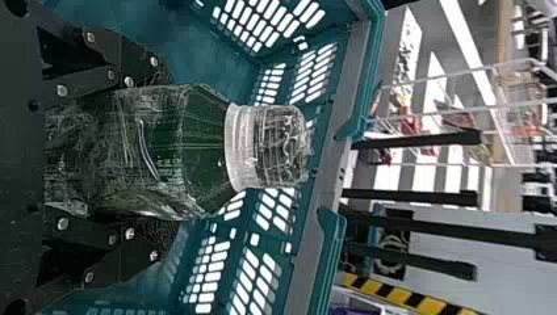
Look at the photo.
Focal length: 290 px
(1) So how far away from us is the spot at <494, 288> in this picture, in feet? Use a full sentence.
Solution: In this image, the depth of the spot at <494, 288> is roughly 4.9 feet.
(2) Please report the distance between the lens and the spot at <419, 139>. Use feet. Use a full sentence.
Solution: Looking through the camera, the spot at <419, 139> is about 5.0 feet away.
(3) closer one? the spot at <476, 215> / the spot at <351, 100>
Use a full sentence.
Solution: Between the spot at <351, 100> and the spot at <476, 215>, the nearer to the camera turns out to be the spot at <351, 100>.
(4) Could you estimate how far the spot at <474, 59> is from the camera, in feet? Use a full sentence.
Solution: The estimated depth of the spot at <474, 59> from the camera is 14.8 feet.
